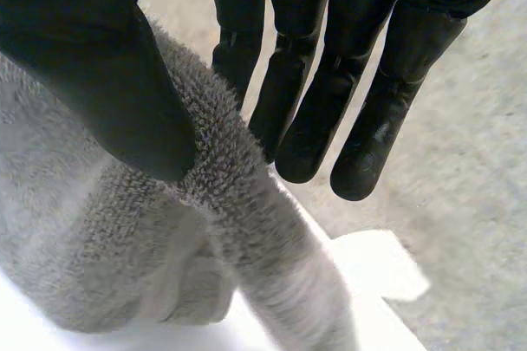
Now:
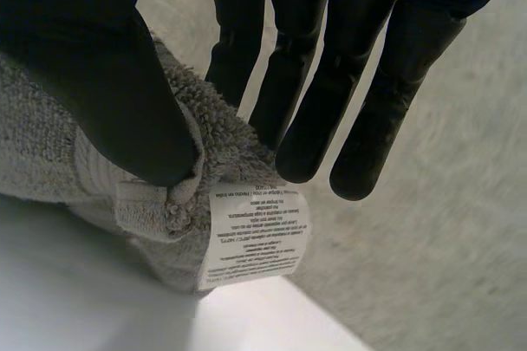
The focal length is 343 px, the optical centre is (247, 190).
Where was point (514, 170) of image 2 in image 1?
out of view
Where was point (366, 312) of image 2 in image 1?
[424, 312]
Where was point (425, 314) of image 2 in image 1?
[484, 328]
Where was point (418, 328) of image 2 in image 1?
[474, 339]
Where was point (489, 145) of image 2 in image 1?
out of view
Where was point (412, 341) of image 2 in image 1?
[465, 348]
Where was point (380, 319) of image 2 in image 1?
[437, 322]
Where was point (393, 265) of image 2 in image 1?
[460, 277]
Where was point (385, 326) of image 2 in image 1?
[440, 329]
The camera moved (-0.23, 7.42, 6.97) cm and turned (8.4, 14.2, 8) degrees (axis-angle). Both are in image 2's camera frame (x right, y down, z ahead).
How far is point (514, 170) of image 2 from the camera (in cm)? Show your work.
Match in image 1: out of view, so can't triangulate
Depth ≈ 51.3 cm
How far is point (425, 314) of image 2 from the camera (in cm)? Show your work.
Match in image 1: (484, 328)
Lens distortion: small
Corrected for the turn = (484, 328) rotated by (-8.4, -14.2, -8) degrees = (403, 340)
Disparity in y = 340 - 314 = 26 px
Pixels from centre = 340 - 190 = 150 px
Depth = (focal length · move down - pixels from centre · move ahead) / disparity = (343 · 7.42 - 150 · 6.97) / 26 = (2545.06 - 1045.5) / 26 = 1499.56 / 26 = 57.7 cm
